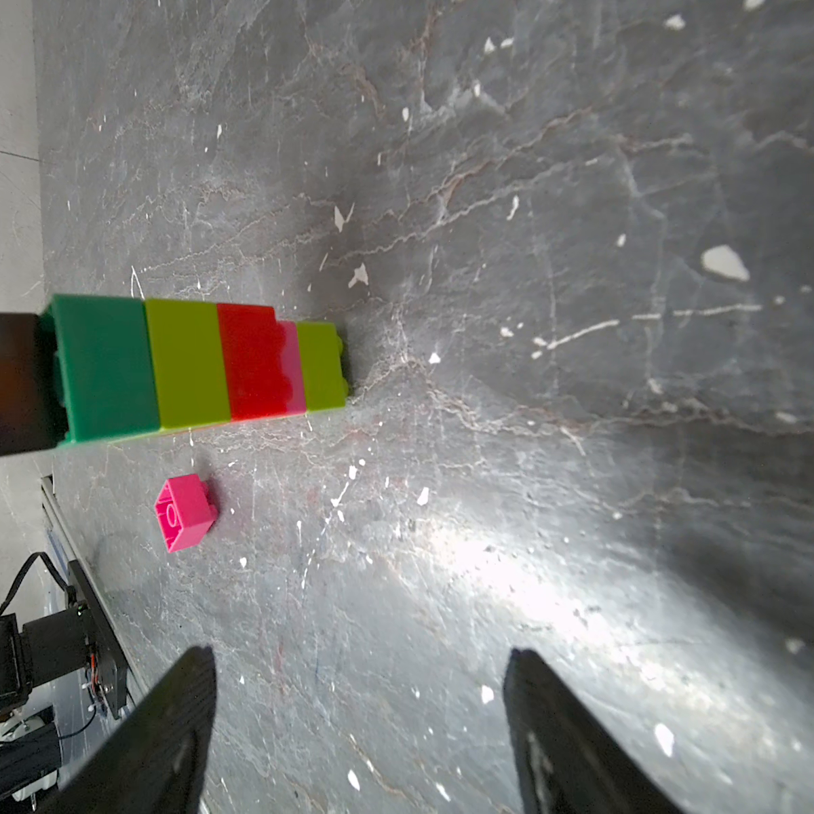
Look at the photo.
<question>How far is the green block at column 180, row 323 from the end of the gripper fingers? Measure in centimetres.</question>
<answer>Roughly 9.3 cm.</answer>
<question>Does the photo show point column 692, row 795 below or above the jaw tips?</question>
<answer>Below.</answer>
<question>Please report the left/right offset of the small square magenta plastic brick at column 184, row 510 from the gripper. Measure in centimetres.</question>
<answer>Left: 10.8 cm.</answer>
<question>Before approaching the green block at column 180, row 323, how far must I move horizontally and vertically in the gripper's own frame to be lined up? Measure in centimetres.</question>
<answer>Left: 5.2 cm, up: 5.2 cm.</answer>
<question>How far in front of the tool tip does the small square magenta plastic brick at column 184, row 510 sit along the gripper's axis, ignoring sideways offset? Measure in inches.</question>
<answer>Roughly 5.9 in.</answer>
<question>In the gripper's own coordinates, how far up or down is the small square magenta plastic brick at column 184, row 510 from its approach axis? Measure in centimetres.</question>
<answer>Down: 8.0 cm.</answer>
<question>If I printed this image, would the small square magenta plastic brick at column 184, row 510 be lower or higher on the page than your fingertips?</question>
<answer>Higher.</answer>
